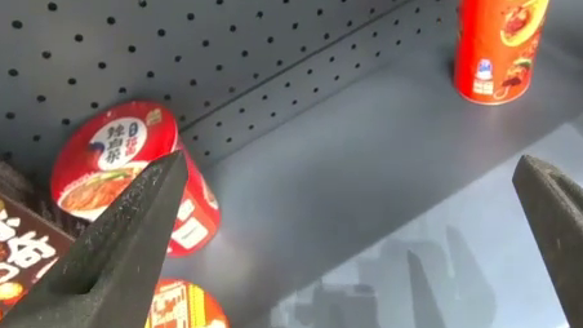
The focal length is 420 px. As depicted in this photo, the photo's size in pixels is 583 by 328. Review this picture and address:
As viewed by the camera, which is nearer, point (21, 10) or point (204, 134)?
point (21, 10)

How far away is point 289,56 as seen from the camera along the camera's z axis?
390mm

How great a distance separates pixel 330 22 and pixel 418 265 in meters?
0.221

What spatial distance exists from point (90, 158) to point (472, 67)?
12.15 inches

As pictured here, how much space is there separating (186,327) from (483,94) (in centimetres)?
31.0

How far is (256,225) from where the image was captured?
37.1cm

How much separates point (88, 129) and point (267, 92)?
153 millimetres

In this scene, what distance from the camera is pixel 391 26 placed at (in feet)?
1.370

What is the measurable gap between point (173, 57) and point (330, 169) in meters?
0.159

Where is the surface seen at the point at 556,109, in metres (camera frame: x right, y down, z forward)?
(0.231, -0.048, 0.365)

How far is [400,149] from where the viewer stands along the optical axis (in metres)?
0.380

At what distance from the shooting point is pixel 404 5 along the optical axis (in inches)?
16.10

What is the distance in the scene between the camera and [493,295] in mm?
283

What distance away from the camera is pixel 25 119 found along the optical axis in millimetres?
323

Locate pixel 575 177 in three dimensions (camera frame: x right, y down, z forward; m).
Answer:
(0.221, 0.010, 0.321)

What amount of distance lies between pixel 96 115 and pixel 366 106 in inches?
9.38

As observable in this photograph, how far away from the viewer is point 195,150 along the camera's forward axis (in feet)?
1.352

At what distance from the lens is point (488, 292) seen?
28.5 cm

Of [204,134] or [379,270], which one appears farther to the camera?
[204,134]

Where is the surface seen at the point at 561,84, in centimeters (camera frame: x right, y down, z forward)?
(24.5, -7.2, 38.0)

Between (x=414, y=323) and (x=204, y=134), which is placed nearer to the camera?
(x=414, y=323)
